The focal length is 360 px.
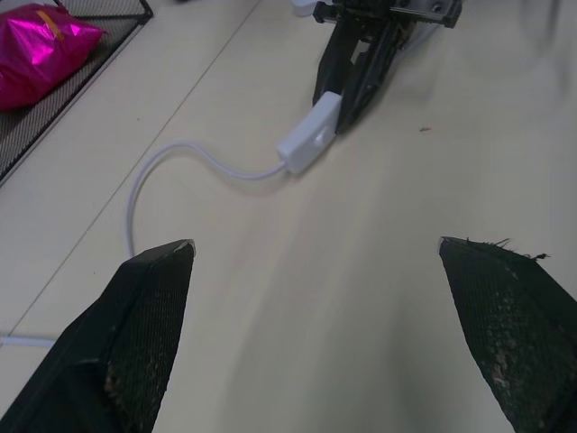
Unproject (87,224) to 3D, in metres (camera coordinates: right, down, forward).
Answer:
(-0.173, 0.005, 0.303)

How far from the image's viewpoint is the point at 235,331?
20.9 cm

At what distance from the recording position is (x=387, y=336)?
176 millimetres

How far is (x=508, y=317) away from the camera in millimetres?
72

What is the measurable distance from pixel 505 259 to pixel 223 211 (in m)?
0.206

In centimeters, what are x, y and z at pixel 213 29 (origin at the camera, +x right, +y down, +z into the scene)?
(-8.4, -21.1, 39.4)

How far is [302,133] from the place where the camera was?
9.28 inches

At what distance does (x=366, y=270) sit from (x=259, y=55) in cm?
24.5

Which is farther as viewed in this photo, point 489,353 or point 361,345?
point 361,345

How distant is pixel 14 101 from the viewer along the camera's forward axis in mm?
408

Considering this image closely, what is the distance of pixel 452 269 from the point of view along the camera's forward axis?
0.095m

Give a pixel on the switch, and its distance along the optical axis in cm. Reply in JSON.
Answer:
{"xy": [309, 136], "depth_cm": 23.6}

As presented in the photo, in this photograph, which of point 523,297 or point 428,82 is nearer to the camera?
point 523,297

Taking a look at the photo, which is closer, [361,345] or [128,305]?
[128,305]

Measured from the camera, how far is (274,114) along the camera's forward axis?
0.290 m

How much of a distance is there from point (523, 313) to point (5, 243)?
0.409m

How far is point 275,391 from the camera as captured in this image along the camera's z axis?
184mm
